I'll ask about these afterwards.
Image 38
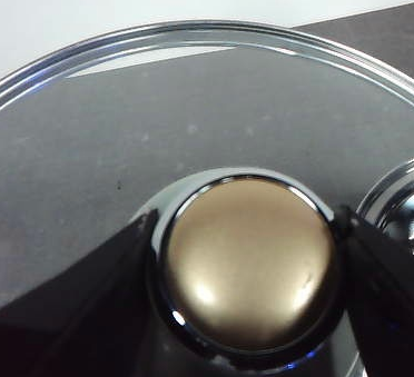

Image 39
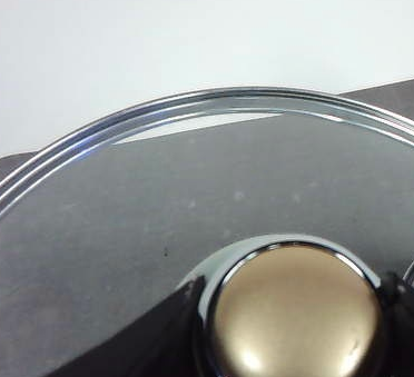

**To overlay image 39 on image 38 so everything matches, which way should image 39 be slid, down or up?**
up

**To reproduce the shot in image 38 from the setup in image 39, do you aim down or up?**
down

